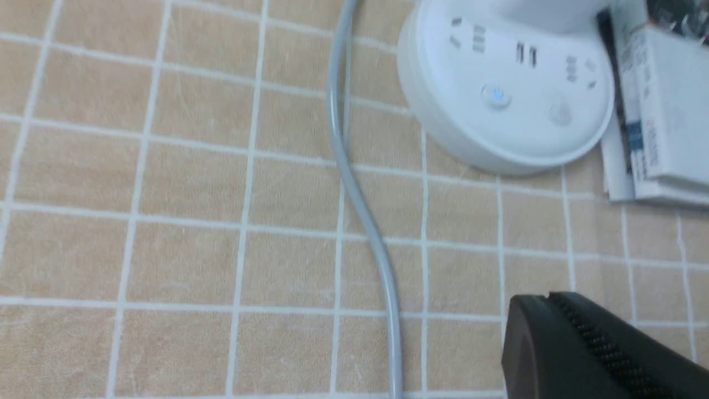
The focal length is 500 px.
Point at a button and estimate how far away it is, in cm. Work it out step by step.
Pixel: (496, 97)
Edge pixels: (483, 87), (506, 106)
Size in pixels = √((506 − 483)² + (106 − 87)²) = 30 px
Physical size ≈ 1.8 cm
Depth = focal length × physical size / size in pixels = 500 × 1.8 / 30 = 30.0 cm
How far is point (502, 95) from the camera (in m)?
0.297
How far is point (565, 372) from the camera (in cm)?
8.7
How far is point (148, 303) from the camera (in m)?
0.229
